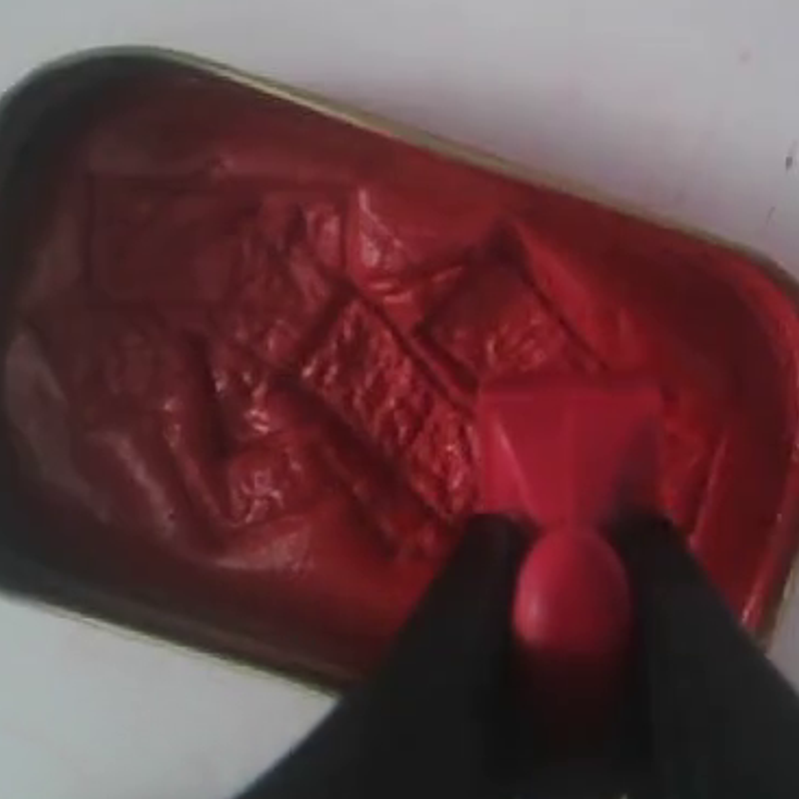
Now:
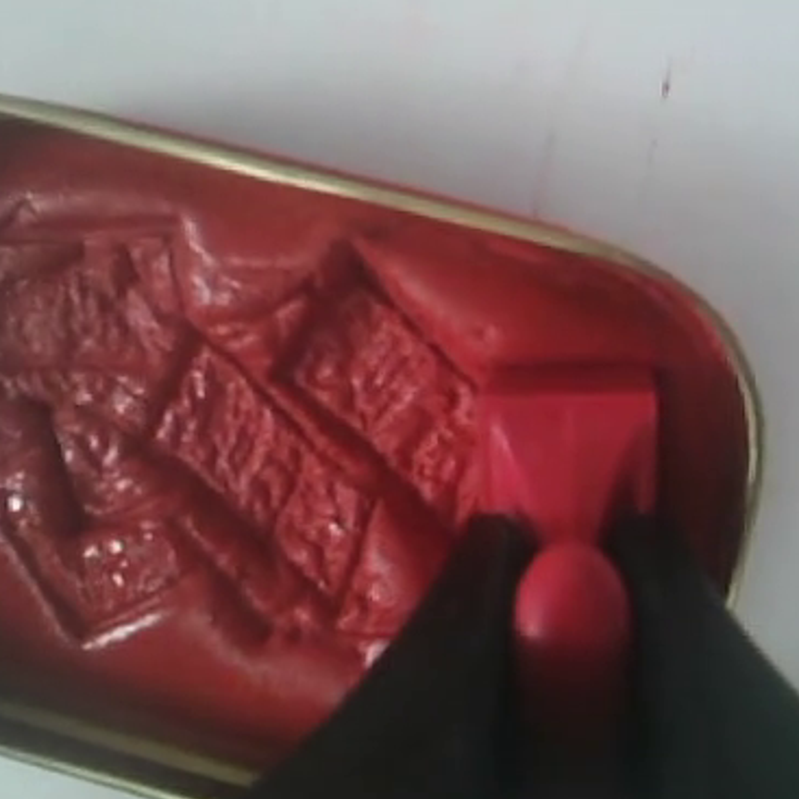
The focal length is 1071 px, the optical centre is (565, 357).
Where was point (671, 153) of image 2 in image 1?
[788, 217]
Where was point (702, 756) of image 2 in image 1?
on the gripper
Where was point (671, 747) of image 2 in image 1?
on the gripper
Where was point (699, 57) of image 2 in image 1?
out of view
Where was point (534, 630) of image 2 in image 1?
moved
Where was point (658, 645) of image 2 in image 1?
on the gripper
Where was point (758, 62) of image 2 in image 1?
out of view
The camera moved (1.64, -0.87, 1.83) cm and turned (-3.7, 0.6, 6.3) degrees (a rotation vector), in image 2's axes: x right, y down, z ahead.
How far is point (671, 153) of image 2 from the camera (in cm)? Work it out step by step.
Match in image 1: (788, 217)
Lens distortion: small
Without the rotation = (788, 217) rotated by (3.7, -0.6, -6.3) degrees = (758, 123)
Parallax in x = 758 - 671 = 87 px
Pixels from centre = 758 - 565 = 193 px
Depth = (focal length · move right - pixels from centre · move ahead) / parallax = (1071 · 1.64 - 193 · 1.83) / 87 = (1756.44 - 353.19) / 87 = 1403.25 / 87 = 16.1 cm
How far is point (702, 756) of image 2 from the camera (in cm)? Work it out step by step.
Match in image 1: it moves with the camera, so can't triangulate
Depth by eye ≈ 7.9 cm
